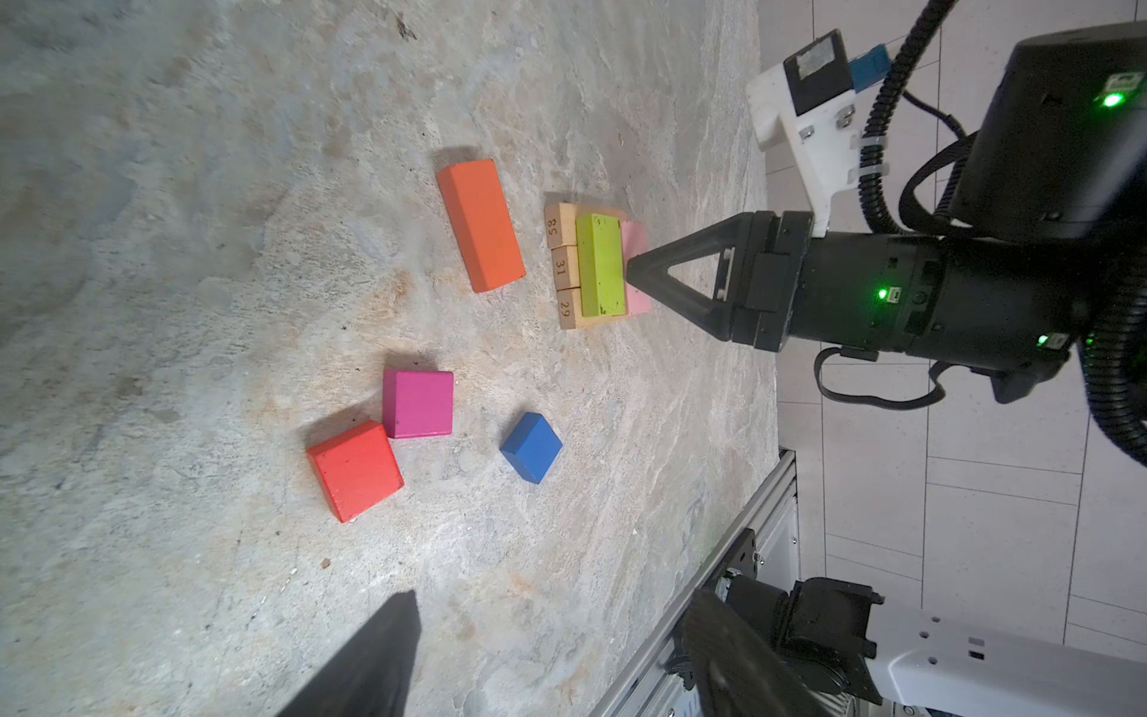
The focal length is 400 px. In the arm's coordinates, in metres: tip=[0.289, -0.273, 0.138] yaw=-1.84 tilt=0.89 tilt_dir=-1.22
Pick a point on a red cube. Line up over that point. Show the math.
Red cube: at (352, 461)
Spot straight below the gripper: (363, 509)
Gap right in the picture ~ -0.004 m
Gap up in the picture ~ 0.020 m
Picture right, in the arm's axes = (cos(yaw), sin(yaw)) = (cos(-1.84), sin(-1.84)) = (-0.266, -0.964)
Picture up, in the arm's axes = (-sin(yaw), cos(yaw)) = (0.964, -0.266)
Move = gap right * picture right + gap up * picture up = -0.004 * (-0.266, -0.964) + 0.020 * (0.964, -0.266) = (0.020, -0.001) m
Goal = tip + move = (0.289, -0.273) + (0.020, -0.001) = (0.309, -0.274) m
Distance to move = sqrt(0.020**2 + (-0.001)**2) = 0.02002 m
Lined up already (within 0.02 m)? 0.02002 >= 0.02, so no
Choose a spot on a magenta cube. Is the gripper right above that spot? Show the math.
Magenta cube: at (416, 392)
Spot straight below the gripper: (363, 509)
Gap right in the picture ~ 0.023 m
Gap up in the picture ~ 0.047 m
Picture right, in the arm's axes = (cos(yaw), sin(yaw)) = (cos(-1.84), sin(-1.84)) = (-0.266, -0.964)
Picture up, in the arm's axes = (-sin(yaw), cos(yaw)) = (0.964, -0.266)
Move = gap right * picture right + gap up * picture up = 0.023 * (-0.266, -0.964) + 0.047 * (0.964, -0.266) = (0.039, -0.035) m
Goal = tip + move = (0.289, -0.273) + (0.039, -0.035) = (0.328, -0.308) m
Distance to move = sqrt(0.039**2 + (-0.035)**2) = 0.052 m
Lined up (within 0.02 m)? 0.052 >= 0.02, so no
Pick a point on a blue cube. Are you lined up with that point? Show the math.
Blue cube: at (531, 446)
Spot straight below the gripper: (363, 509)
Gap right in the picture ~ 0.097 m
Gap up in the picture ~ 0.014 m
Picture right, in the arm's axes = (cos(yaw), sin(yaw)) = (cos(-1.84), sin(-1.84)) = (-0.266, -0.964)
Picture up, in the arm's axes = (-sin(yaw), cos(yaw)) = (0.964, -0.266)
Move = gap right * picture right + gap up * picture up = 0.097 * (-0.266, -0.964) + 0.014 * (0.964, -0.266) = (-0.012, -0.097) m
Goal = tip + move = (0.289, -0.273) + (-0.012, -0.097) = (0.277, -0.370) m
Distance to move = sqrt((-0.012)**2 + (-0.097)**2) = 0.098 m
Lined up (within 0.02 m)? 0.098 >= 0.02, so no
